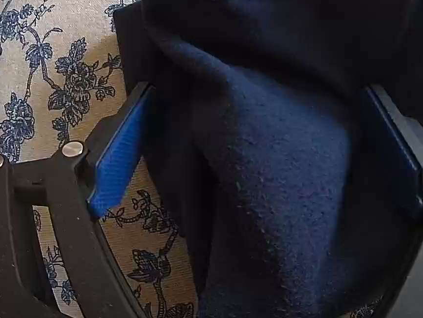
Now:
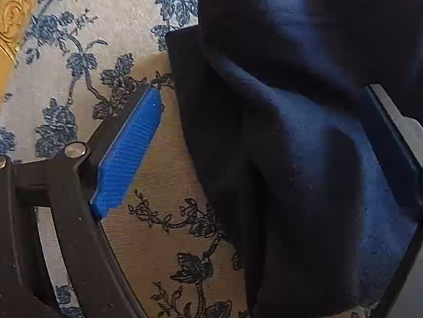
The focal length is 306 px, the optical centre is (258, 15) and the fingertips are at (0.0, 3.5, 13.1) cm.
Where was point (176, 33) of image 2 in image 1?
[122, 10]
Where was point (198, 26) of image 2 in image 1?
[141, 1]
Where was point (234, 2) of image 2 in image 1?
out of view
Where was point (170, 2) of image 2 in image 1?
out of view
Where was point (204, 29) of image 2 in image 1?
[146, 4]
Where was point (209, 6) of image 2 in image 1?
out of view
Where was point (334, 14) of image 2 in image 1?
out of view
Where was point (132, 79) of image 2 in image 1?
[85, 64]
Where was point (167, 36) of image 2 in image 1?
[114, 15]
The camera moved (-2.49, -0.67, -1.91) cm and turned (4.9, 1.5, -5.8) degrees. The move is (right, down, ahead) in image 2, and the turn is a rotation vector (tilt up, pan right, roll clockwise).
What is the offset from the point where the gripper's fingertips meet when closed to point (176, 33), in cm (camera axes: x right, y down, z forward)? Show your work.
Same point in image 1: (122, 10)
Lens distortion: too large to triangulate
Depth by eye ≈ 15.1 cm
Right of the camera ≈ -4.2 cm
Down from the camera ≈ 0.9 cm
From the fingertips = (right, down, depth) − fingertips = (-4.2, 0.9, 15.1) − (0.0, 3.5, 13.1) = (-4.2, -2.6, 2.0) cm
Between the fingers? no
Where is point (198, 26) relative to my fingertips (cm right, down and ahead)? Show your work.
Same point in image 1: (141, 1)
Lens distortion: small
Without the rotation = (141, 1) rotated by (-4.9, -1.5, 5.8) degrees = (133, 15)
Parallax in x = 133 − 198 = -65 px
Pixels from centre = 133 − 258 = -125 px
Depth = (focal length × move right − pixels from centre × move ahead) / parallax = (306 × (-2.49) − (-125) × (-1.91)) / (-65) = (-761.94 − 238.75) / (-65) = -1000.69 / (-65) = 15.4 cm
Right of the camera = (x − centre x) × depth / focal length = (198 − 258) × 15.4 / 306 = -3.0 cm
Down from the camera = (y − centre y) × depth / focal length = (26 − 15) × 15.4 / 306 = 0.6 cm
From the fingertips = (right, down, depth) − fingertips = (-3.0, 0.6, 15.4) − (0.0, 3.5, 13.1) = (-3.0, -2.9, 2.3) cm
Between the fingers? no
